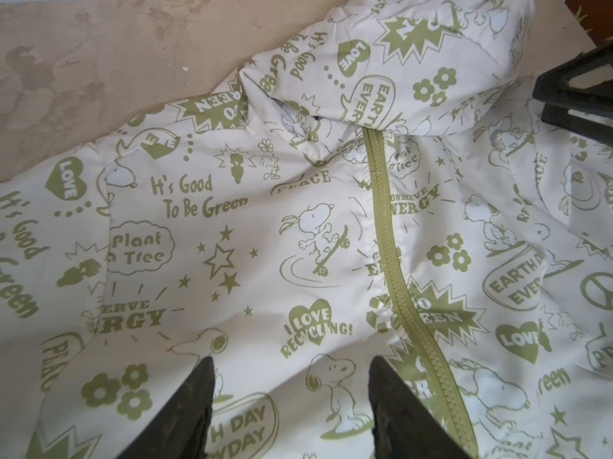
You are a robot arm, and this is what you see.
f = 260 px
Query: How far away from the viewer does the spot at <514, 250> sit in centimeters? Number only.
Result: 22.2
Query: The spot at <91, 71> and the spot at <437, 365>: which is further from the camera?
Result: spot at <91, 71>
Query: I'd like to know the distance between the spot at <437, 365> and the spot at <263, 113>. I need it in centimeters. Number only.
Result: 23.0
Query: Estimate how far from the lens the spot at <44, 95> is. I need it in centimeters. Number only.
Result: 20.6
Query: Please report the distance between the lens and the spot at <384, 174>. I need it in centimeters. Number only.
Result: 23.4
Query: Give me the depth of the spot at <443, 270>. I need it in centimeters. Number only.
Result: 22.6
